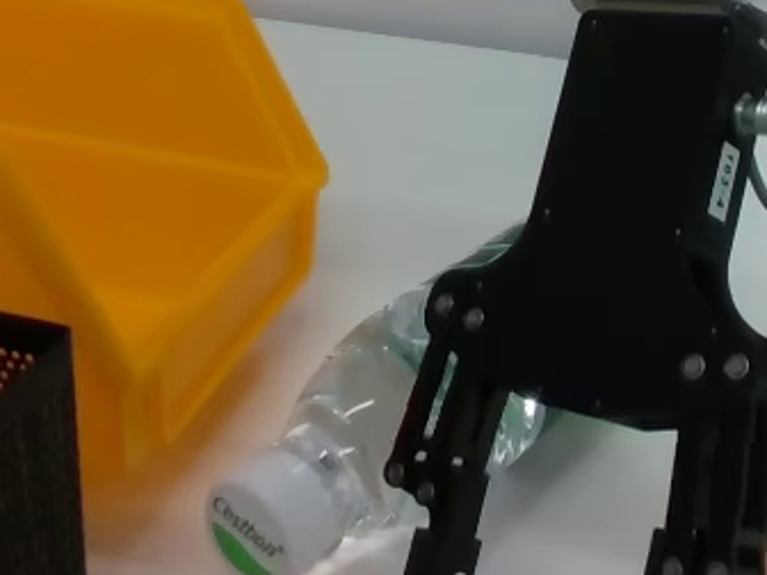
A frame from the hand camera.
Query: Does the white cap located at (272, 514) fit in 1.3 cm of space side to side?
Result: no
